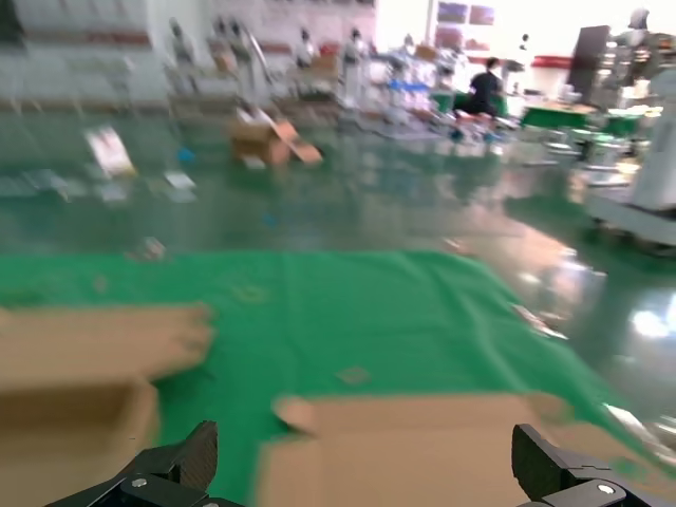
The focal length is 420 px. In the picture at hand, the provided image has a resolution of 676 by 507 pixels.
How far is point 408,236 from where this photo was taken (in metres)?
2.95

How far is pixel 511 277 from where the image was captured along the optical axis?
2563 millimetres

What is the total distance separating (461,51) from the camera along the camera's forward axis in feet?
20.76

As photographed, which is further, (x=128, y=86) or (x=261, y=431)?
(x=128, y=86)

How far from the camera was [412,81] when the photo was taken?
631.5 centimetres

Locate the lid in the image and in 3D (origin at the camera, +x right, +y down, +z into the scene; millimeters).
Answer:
(423,445), at (79, 180, 392)

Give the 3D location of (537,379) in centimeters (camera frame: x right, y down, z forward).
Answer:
(24.0, 15.1, 50.2)

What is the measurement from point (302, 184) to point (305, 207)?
2.179 feet

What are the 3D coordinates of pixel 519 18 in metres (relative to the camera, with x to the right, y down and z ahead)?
(2.697, -3.587, 6.175)

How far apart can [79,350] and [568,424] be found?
1.793 ft

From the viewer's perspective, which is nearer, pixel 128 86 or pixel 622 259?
pixel 622 259

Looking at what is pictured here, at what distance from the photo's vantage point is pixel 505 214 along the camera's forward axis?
3572 mm

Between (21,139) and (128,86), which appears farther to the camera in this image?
(128,86)

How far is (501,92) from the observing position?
18.961 feet

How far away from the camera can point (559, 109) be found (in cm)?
436.1

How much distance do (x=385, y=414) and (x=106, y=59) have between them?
7.16m

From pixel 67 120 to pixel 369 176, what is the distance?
4.56 meters

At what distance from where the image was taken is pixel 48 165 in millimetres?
3951
